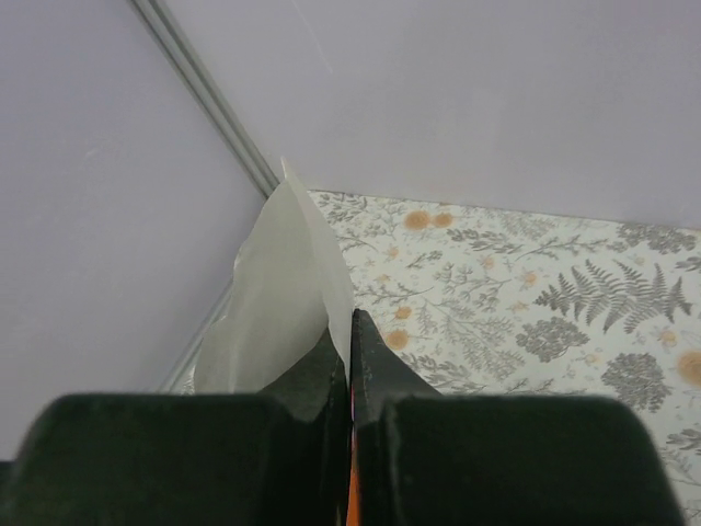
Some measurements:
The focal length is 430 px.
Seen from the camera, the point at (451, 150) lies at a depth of 566 millimetres.
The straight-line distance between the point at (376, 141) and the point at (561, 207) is 267 millimetres.
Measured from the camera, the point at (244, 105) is 667 millimetres away.
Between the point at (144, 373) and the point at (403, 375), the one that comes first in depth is the point at (403, 375).
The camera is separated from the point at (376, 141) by 611 millimetres.
